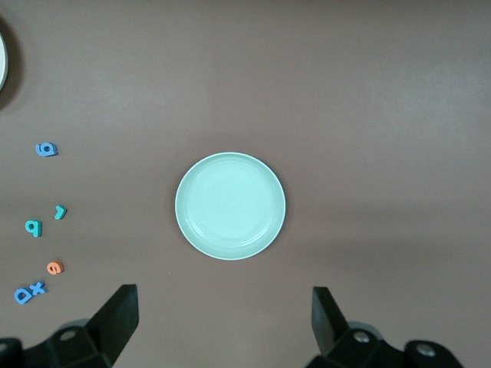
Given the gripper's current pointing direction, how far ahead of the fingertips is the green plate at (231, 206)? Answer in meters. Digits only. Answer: 0.392
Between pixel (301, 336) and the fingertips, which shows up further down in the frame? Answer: pixel (301, 336)
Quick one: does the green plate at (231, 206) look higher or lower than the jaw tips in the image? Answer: higher
